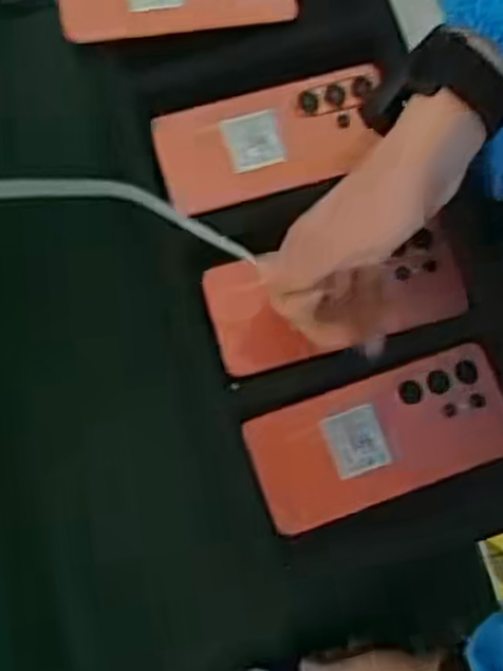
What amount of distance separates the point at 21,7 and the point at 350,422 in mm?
575

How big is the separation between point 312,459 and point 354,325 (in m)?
0.099

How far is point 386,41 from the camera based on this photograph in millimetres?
588

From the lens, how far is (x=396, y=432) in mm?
554

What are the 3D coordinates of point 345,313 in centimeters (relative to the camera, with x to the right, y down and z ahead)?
(5.5, -1.3, 50.0)

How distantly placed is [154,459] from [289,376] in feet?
0.339

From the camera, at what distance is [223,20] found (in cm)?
59.0

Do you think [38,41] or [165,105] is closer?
[165,105]

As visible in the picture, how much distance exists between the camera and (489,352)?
0.562 m

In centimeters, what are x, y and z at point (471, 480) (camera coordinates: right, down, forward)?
(14.0, 9.2, 55.0)

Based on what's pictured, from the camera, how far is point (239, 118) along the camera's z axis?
0.586 m

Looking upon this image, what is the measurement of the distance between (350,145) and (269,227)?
8.3 cm

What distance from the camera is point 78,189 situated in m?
0.458

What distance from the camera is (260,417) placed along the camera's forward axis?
0.549 metres

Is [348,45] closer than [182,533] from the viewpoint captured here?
No

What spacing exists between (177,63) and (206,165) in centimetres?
7.7

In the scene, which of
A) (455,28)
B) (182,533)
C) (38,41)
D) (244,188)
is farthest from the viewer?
(38,41)

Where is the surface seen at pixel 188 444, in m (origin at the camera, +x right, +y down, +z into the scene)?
(-0.041, 0.070, 0.538)

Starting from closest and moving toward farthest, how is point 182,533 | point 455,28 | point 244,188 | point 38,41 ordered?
point 455,28, point 182,533, point 244,188, point 38,41

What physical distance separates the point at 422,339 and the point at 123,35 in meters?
0.292

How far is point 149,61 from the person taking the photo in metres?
0.580

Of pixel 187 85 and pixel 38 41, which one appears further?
pixel 38 41

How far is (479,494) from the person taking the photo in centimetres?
54.9
